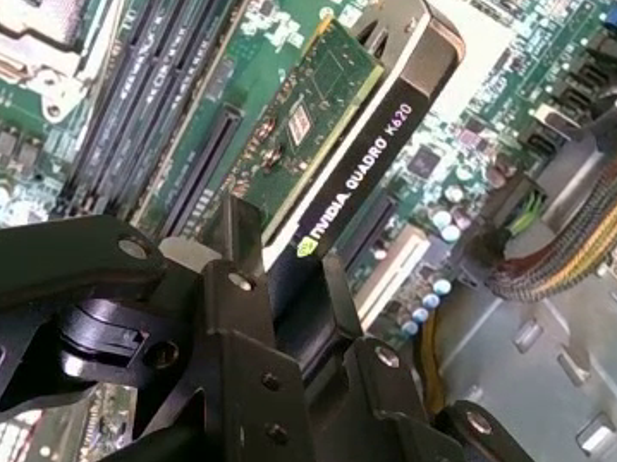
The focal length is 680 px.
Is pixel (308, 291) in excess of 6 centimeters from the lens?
Yep
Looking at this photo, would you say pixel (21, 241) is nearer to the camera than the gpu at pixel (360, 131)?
Yep
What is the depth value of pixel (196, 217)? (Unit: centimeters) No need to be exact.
~31 centimeters
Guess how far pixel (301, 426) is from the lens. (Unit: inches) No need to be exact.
~3 inches
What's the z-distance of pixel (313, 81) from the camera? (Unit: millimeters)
~162 millimeters
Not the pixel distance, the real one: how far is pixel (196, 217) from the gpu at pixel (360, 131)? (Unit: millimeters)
~183 millimeters
